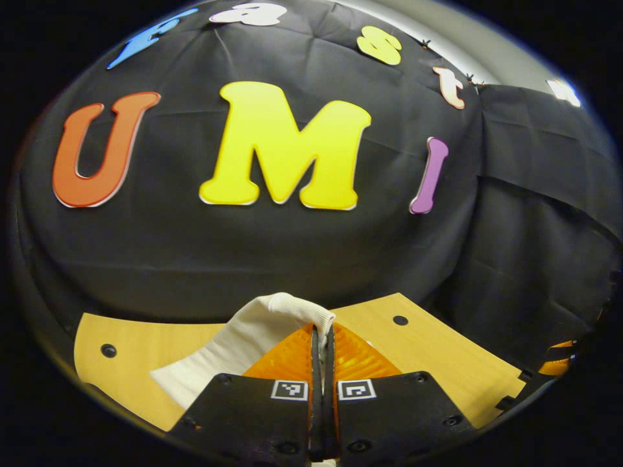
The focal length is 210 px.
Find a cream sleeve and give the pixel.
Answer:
[274, 318]

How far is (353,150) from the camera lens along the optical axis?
0.43 meters

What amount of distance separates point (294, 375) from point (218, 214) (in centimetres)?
36.4

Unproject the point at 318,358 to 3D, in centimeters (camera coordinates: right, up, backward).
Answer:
(0.3, -7.3, -8.9)

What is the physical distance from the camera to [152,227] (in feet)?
1.06

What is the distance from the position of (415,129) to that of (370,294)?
60.0cm

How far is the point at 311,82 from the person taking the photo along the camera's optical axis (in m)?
0.33

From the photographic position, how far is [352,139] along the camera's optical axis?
41.6 centimetres

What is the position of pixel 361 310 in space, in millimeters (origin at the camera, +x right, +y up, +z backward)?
(149, -266, -579)

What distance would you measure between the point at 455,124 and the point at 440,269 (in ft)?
2.25

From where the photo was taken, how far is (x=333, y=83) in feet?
1.14

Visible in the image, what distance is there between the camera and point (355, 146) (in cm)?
42.6

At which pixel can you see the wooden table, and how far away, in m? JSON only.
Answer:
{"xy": [443, 363], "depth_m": 0.338}

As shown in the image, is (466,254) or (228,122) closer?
(228,122)

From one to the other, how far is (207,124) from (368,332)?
655 mm

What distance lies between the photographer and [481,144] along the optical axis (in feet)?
1.98

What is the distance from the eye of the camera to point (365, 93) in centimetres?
38.0

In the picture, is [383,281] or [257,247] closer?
[257,247]

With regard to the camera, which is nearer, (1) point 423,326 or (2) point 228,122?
(2) point 228,122
